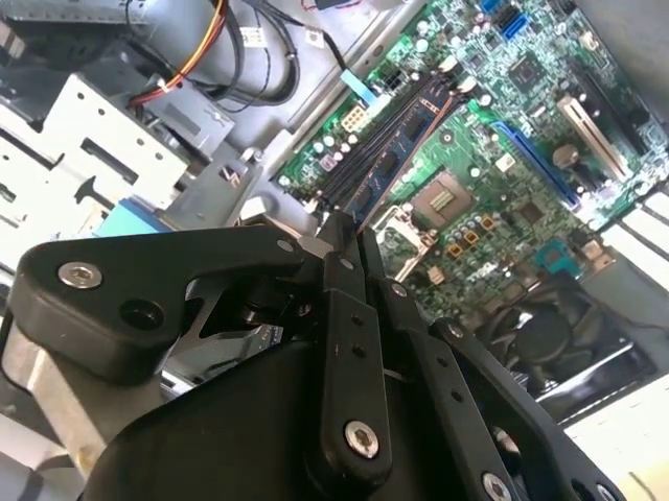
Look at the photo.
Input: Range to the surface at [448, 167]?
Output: about 35 cm
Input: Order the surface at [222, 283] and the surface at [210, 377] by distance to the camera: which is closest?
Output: the surface at [222, 283]
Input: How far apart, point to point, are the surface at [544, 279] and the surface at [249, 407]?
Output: about 34 cm
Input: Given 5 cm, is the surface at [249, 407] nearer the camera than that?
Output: no
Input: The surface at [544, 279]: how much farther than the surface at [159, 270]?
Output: about 26 cm
